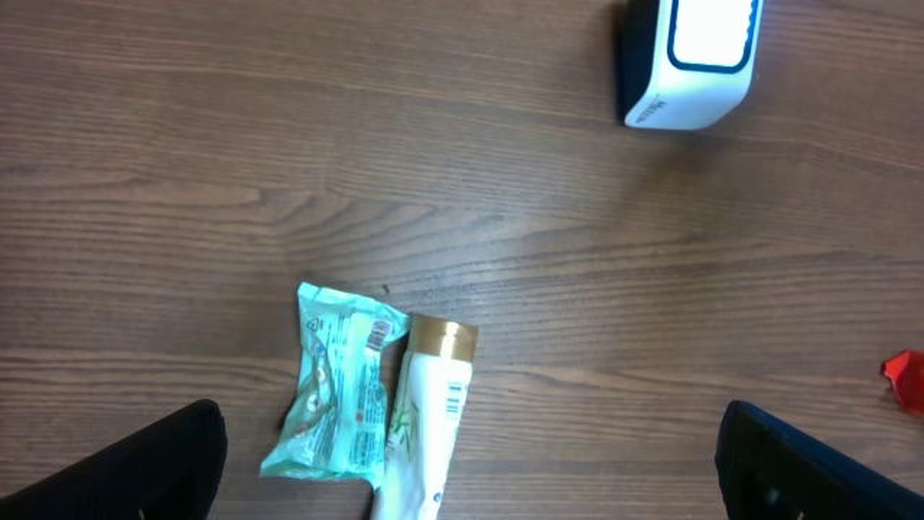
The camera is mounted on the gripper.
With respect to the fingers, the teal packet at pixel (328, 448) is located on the left.
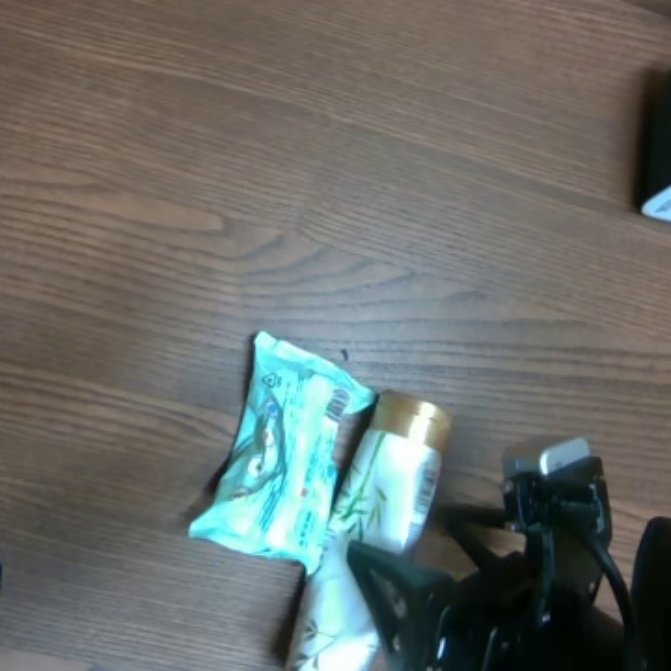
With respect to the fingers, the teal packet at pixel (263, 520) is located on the left.
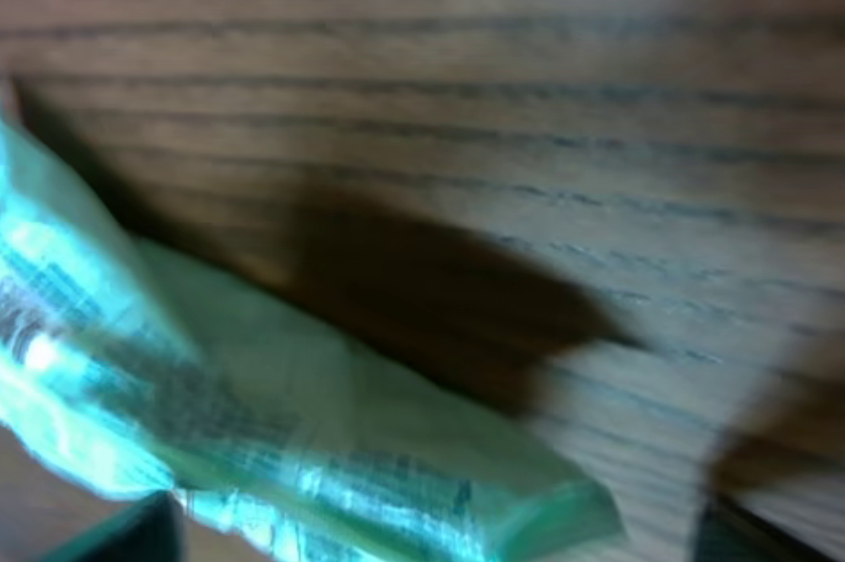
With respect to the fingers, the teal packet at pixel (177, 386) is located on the left.
